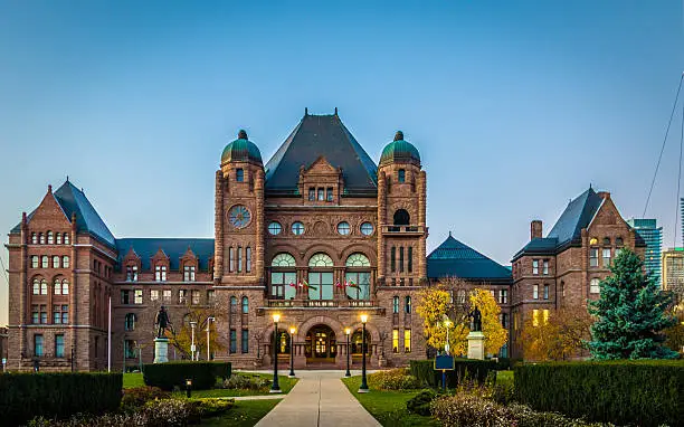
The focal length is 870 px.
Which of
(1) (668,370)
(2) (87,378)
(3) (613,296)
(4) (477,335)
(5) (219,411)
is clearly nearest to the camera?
(1) (668,370)

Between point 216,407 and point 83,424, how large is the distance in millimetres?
8478

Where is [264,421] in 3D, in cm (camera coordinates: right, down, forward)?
(-259, 695, 2895)

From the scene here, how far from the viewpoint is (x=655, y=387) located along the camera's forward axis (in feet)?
75.6

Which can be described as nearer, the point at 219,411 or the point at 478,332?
the point at 219,411

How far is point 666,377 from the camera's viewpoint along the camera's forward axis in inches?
892

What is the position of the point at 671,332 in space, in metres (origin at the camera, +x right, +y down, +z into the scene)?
(23.64, 8.55, 62.34)

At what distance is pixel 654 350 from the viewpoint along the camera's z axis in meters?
36.7

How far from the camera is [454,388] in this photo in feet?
133

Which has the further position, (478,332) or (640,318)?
(478,332)

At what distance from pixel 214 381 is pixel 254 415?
18158mm

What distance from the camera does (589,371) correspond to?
26109 millimetres

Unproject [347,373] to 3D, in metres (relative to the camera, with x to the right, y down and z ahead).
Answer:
(0.39, 12.49, 67.62)

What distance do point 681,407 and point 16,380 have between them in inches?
691

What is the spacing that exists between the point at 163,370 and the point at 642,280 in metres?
23.9

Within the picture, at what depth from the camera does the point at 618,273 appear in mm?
38625

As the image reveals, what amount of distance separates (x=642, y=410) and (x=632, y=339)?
1448 centimetres

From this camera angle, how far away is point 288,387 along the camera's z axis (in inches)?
2042

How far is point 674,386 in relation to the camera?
22.3 meters

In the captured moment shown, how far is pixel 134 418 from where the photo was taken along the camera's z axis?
1016 inches

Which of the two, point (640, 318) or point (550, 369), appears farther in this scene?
point (640, 318)

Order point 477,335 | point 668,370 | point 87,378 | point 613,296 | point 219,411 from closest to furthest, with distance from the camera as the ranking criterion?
point 668,370 → point 87,378 → point 219,411 → point 613,296 → point 477,335

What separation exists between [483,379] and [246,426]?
52.7ft
